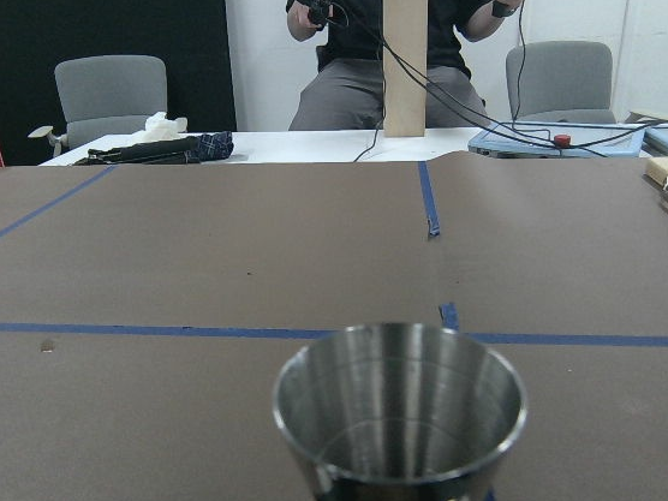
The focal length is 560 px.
Operator: More than 0.19 m between the camera and the surface at x=538, y=428? Yes or no?
Robot: Yes.
Operator: Would the surface at x=318, y=457 be more than 0.11 m from the camera in this shot? Yes or no?
Robot: Yes.
Operator: What's the camera's distance to the surface at x=520, y=95? Tell me briefly.
Robot: Looks like 2.04 m.
Operator: How far away does the surface at x=520, y=315 sit from the point where this was shot? Answer in a sentence.
Robot: Its depth is about 0.36 m.
Operator: What's the z-distance of the surface at x=398, y=113 from the camera? Tell me briefly.
Robot: Estimated at 1.26 m.
Operator: Checking: how far is the surface at x=600, y=61 from my camera right now? Answer in a sentence.
Robot: It's 2.06 m away.
Operator: Depth reading at the surface at x=643, y=93? Answer in a sentence.
Robot: It's 2.43 m away.
